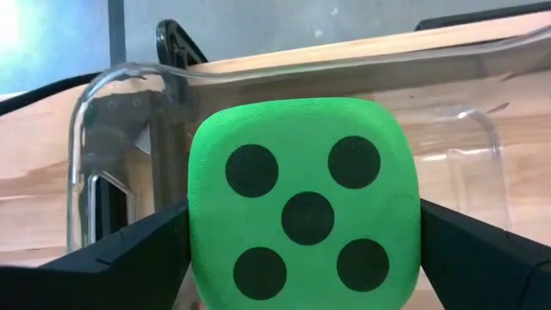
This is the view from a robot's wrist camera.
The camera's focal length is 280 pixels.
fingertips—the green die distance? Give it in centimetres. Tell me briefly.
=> Close to 2.1 cm.
